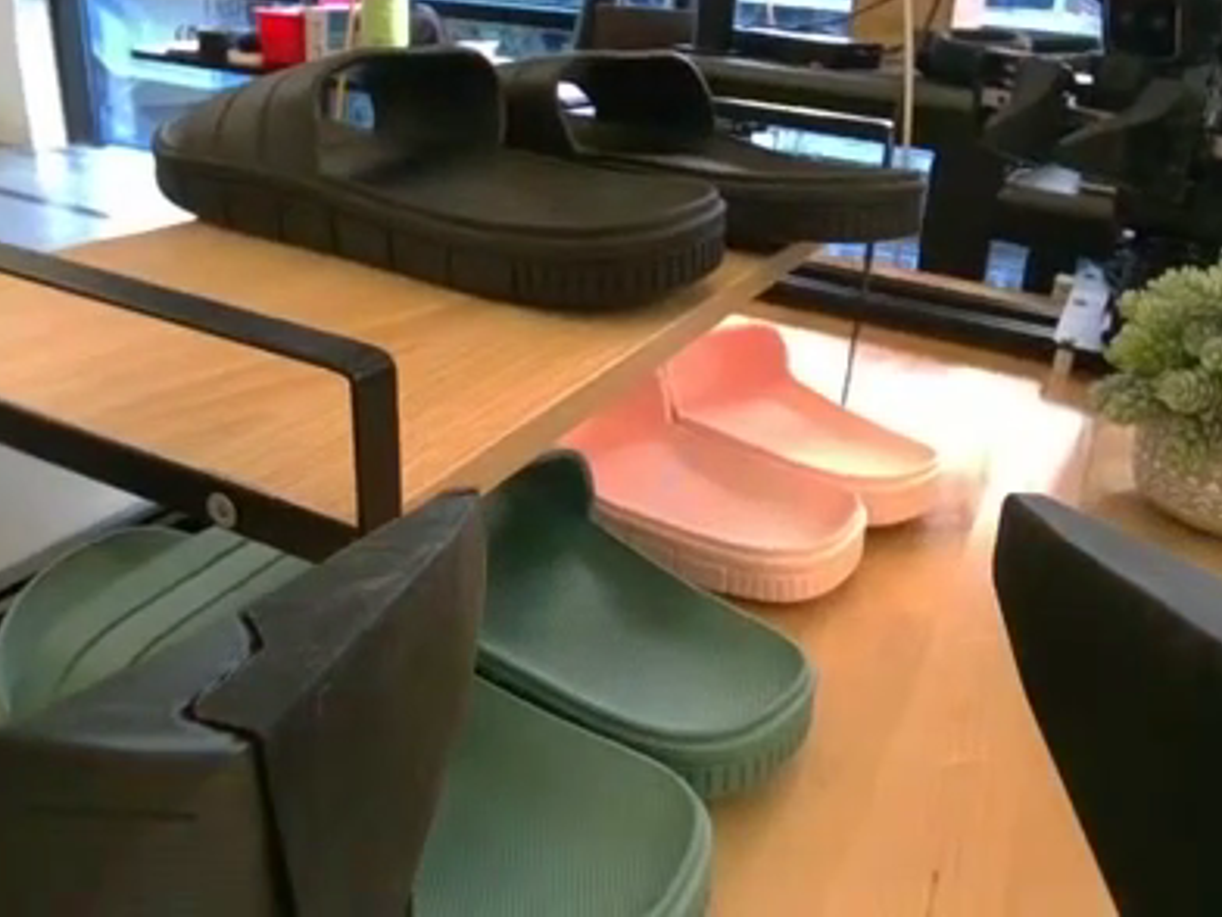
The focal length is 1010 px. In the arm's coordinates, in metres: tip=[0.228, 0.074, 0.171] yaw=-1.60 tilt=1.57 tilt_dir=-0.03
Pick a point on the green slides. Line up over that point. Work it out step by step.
Green slides: at (584, 669)
Spot straight below the gripper: below the picture
Offset right in the picture ≈ -0.021 m
Offset up in the picture ≈ 0.191 m
Picture right, in the arm's axes = (cos(yaw), sin(yaw)) = (cos(-1.60), sin(-1.60)) = (-0.029, -1.000)
Picture up, in the arm's axes = (-sin(yaw), cos(yaw)) = (1.000, -0.029)
Move = offset right · picture right + offset up · picture up = -0.021 · (-0.029, -1.000) + 0.191 · (1.000, -0.029) = (0.192, 0.015) m
Target = tip + move = (0.228, 0.074) + (0.192, 0.015) = (0.420, 0.089) m
Distance to move = √(0.192² + 0.015²) = 0.193 m
Lined up to begin with (within 0.02 m)? 0.193 ≥ 0.02, so no
